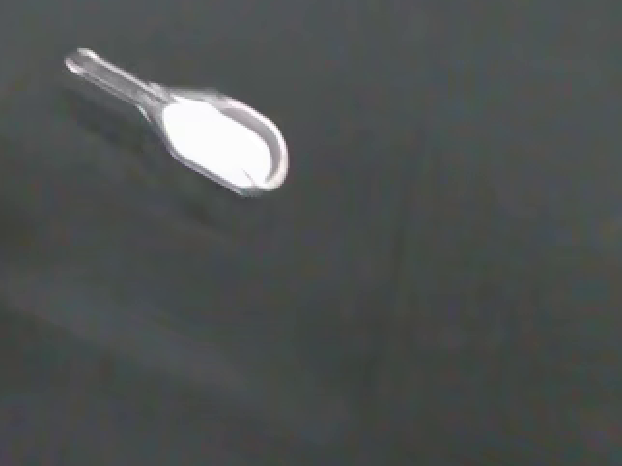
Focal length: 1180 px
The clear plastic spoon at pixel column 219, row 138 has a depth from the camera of 52 cm.
